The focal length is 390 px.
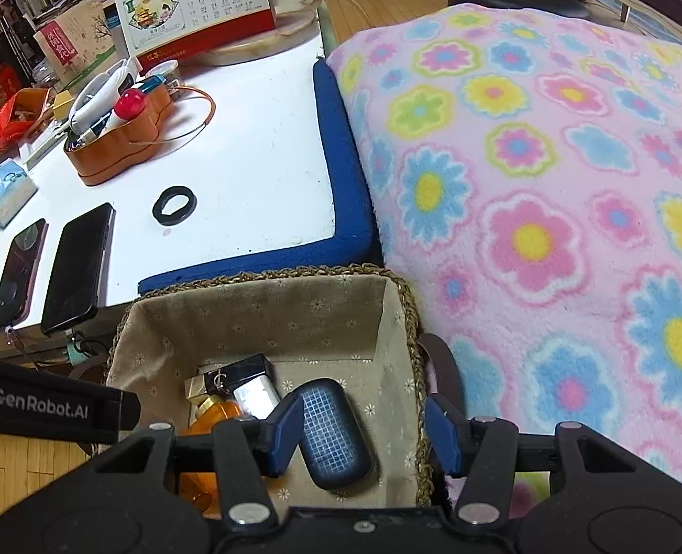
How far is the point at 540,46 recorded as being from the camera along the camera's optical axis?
309mm

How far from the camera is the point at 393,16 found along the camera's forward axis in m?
1.392

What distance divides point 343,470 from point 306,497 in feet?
0.150

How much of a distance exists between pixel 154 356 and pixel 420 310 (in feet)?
0.718

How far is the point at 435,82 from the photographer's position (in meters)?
0.306

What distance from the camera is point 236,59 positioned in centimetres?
56.5

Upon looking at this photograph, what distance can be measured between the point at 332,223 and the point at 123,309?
21.1cm

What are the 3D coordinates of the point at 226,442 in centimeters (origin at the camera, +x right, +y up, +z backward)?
(-2.6, -3.7, -8.0)

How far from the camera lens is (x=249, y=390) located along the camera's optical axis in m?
0.300

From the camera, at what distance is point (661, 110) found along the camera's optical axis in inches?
9.08

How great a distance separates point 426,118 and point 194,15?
478mm

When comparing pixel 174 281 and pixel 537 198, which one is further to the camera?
pixel 174 281

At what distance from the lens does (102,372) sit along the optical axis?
0.258 m

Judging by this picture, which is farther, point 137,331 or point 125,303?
point 125,303

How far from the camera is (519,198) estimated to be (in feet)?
0.693

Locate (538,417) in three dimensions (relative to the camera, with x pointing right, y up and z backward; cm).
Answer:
(9.1, -6.4, -15.7)

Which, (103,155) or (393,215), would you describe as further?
(103,155)

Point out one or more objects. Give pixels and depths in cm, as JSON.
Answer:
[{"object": "basket", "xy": [263, 278], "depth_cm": 27.8}, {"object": "flowered pink blanket", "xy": [593, 223], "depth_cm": 18.3}, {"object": "blue case", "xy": [337, 443], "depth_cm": 26.1}]
